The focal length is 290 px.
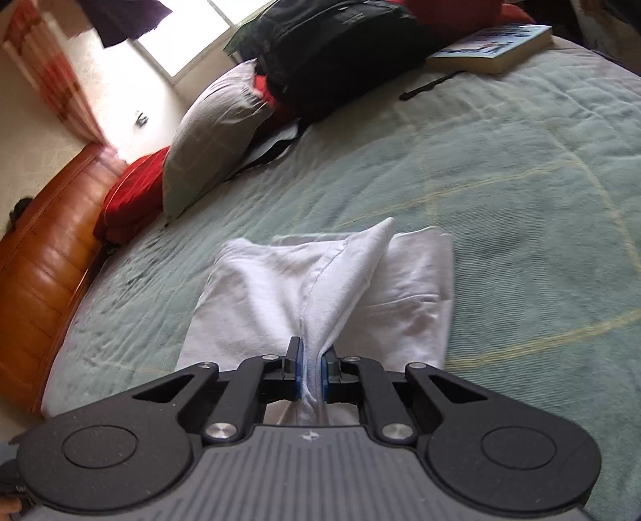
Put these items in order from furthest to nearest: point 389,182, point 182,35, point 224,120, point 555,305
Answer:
point 182,35
point 224,120
point 389,182
point 555,305

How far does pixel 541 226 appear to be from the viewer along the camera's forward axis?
0.536 ft

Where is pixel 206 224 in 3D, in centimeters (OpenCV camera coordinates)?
(-21.0, -10.2, 57.1)

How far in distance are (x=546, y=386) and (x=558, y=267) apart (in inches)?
3.06

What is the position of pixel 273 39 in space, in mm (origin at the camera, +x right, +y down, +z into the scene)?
(-78, -493, 475)

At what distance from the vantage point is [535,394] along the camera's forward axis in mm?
114

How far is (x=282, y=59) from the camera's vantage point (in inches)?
18.14

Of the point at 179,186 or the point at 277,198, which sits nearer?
the point at 277,198

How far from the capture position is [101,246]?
1.272m

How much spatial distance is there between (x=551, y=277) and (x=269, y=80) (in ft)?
1.991

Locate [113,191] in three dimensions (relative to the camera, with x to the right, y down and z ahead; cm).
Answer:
(-89.0, -37.7, 109.3)

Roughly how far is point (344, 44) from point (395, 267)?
0.459 m

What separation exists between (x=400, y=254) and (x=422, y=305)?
1.43 inches

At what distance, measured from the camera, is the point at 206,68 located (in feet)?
6.551

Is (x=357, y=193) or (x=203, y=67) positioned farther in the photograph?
(x=203, y=67)

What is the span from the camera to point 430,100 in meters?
0.359

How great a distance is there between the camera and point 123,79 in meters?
1.664

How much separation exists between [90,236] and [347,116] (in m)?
1.421

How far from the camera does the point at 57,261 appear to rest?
3.436ft

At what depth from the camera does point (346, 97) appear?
51.8cm

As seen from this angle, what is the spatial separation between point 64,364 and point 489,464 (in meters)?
1.110

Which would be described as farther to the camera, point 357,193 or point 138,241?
point 138,241

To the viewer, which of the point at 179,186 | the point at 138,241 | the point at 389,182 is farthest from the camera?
the point at 138,241
